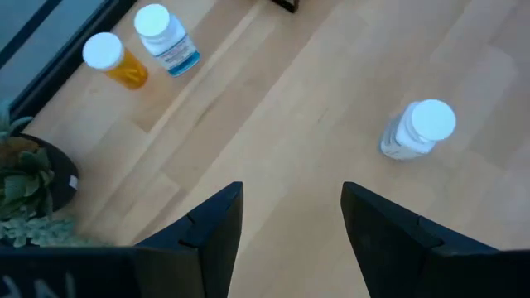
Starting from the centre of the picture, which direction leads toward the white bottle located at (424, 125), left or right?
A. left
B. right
B. right

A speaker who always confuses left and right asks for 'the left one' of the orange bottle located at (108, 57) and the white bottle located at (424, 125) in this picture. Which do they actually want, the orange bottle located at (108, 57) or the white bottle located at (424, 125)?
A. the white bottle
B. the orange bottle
A. the white bottle

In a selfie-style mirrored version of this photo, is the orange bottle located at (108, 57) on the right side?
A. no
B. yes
B. yes

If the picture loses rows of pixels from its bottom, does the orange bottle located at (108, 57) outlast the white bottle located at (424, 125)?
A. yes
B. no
A. yes

